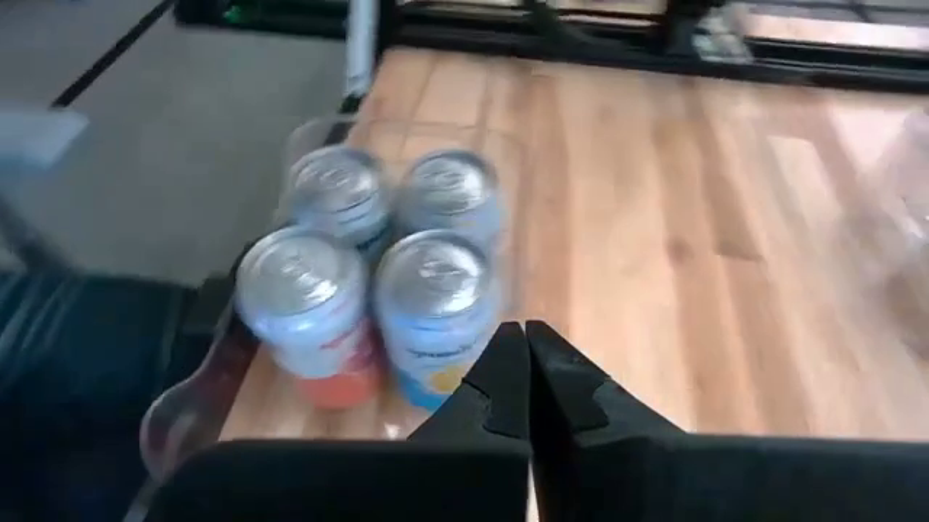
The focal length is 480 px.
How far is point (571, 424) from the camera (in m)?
0.064
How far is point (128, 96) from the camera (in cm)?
167.7
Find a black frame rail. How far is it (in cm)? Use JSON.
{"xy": [533, 31], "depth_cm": 59.7}
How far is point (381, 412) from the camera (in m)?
0.324
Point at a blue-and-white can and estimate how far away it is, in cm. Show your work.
Position in the image: (437, 287)
Endpoints: (383, 335), (501, 296)
Size in the image = √((501 − 383)² + (335 − 296)²) = 124 px
True size ≈ 6.6 cm
Depth = focal length × true size ÷ size in the image = 480 × 6.6 ÷ 124 = 25.5 cm
